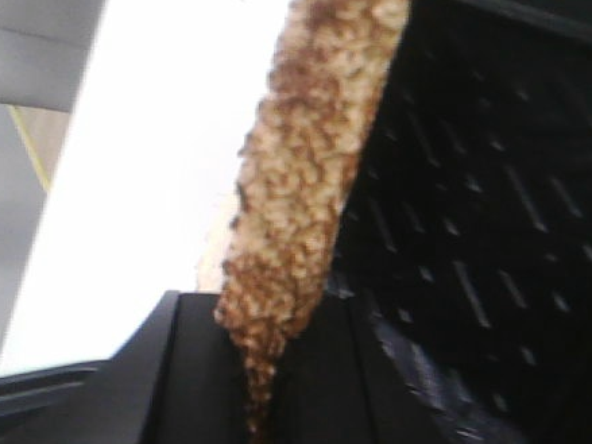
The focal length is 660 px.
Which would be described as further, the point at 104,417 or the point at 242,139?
the point at 242,139

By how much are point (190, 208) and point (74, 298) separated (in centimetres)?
17.1

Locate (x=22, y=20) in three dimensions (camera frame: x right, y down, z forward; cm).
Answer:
(-47.1, -34.6, 111.0)

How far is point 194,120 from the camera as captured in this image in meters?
0.375

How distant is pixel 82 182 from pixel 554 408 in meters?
0.423

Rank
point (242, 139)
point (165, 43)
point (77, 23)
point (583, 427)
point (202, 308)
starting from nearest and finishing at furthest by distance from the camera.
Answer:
1. point (202, 308)
2. point (583, 427)
3. point (242, 139)
4. point (165, 43)
5. point (77, 23)

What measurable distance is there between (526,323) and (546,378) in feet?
0.039

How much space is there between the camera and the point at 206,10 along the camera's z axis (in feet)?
1.235

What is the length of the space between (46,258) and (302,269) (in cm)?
49.3

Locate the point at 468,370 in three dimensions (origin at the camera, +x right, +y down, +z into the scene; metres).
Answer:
(0.040, 0.034, 0.157)

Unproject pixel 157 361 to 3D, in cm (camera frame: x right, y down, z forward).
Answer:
(-1.9, 1.9, 9.0)

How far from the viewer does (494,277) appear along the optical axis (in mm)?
155

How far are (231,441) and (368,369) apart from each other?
0.023 m

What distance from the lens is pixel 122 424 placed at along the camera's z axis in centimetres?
7.6

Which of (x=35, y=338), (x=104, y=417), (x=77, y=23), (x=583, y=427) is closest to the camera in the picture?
(x=104, y=417)

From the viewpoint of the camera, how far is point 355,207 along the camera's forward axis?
0.194m

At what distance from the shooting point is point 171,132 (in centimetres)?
39.6

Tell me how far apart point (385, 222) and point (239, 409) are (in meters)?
0.106

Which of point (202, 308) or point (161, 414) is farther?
point (202, 308)

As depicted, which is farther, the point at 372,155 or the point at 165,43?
the point at 165,43

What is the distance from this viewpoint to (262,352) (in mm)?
98

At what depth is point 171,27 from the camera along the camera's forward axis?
0.410 metres

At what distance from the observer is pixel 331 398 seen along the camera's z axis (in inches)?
3.41
